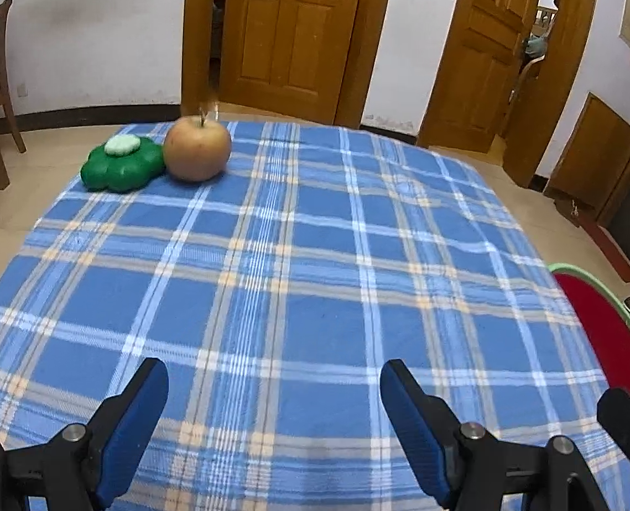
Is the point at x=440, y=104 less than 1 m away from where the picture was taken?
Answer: Nope.
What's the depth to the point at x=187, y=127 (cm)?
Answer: It's 29.0 cm away.
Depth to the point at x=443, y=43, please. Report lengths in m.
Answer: The point at x=443, y=43 sits about 1.461 m away.
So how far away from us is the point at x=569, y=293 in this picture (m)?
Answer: About 0.404 m.
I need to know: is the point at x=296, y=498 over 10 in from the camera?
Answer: Nope.
